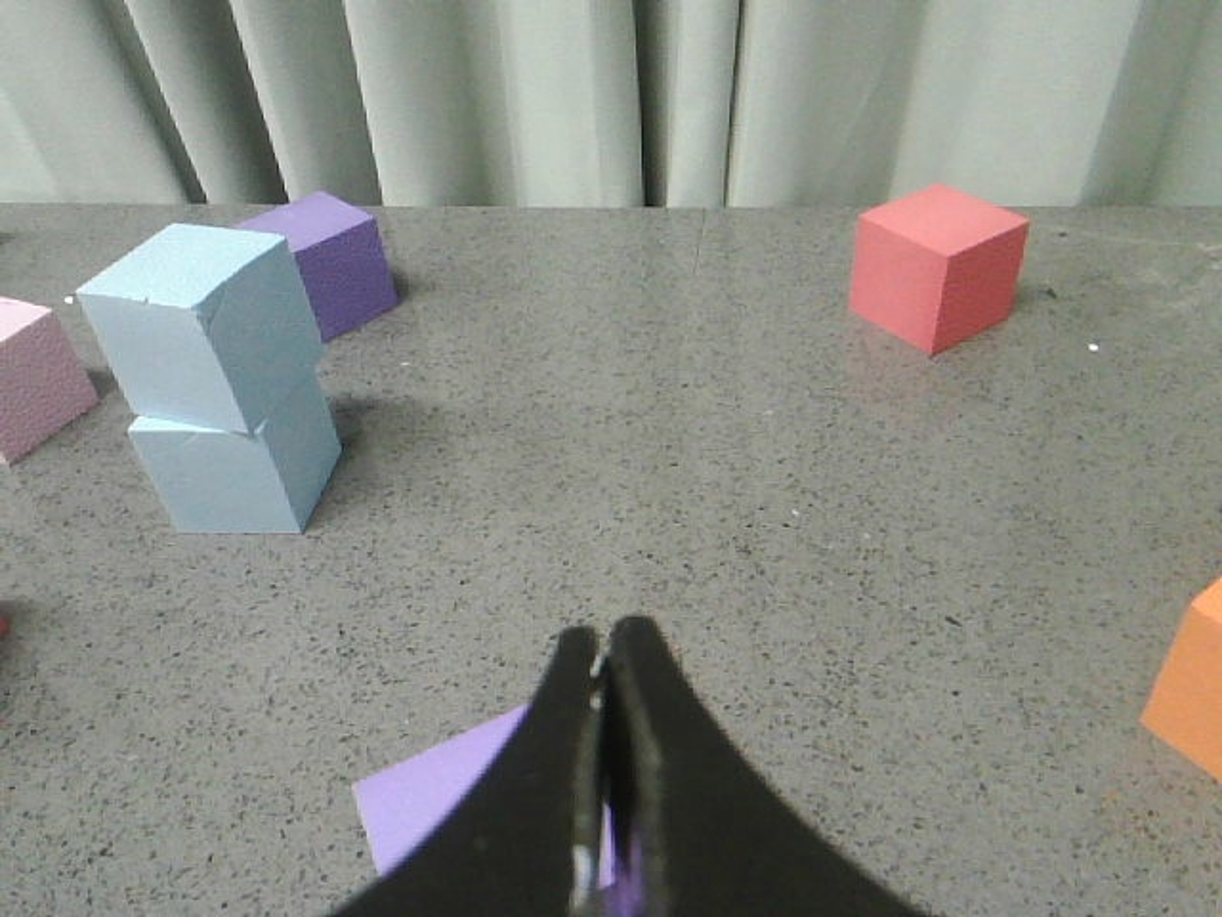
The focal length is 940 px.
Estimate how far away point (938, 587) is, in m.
0.379
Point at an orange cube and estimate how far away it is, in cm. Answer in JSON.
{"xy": [1180, 715], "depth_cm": 31.0}
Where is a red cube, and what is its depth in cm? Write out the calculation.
Pixel: (940, 249)
Edge pixels: (856, 239), (1013, 298)
Span in pixels = √((1013 − 856)² + (298 − 239)²) = 168 px
Physical span ≈ 8.9 cm
Distance = focal length × physical span / span in pixels = 940 × 8.9 / 168 = 49.8 cm
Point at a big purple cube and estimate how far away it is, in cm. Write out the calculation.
Pixel: (333, 237)
Edge pixels: (290, 202), (375, 315)
Span in pixels = √((375 − 290)² + (315 − 202)²) = 141 px
Physical span ≈ 8.1 cm
Distance = focal length × physical span / span in pixels = 940 × 8.1 / 141 = 54.0 cm
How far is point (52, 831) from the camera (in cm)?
32.5
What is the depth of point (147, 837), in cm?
32.1
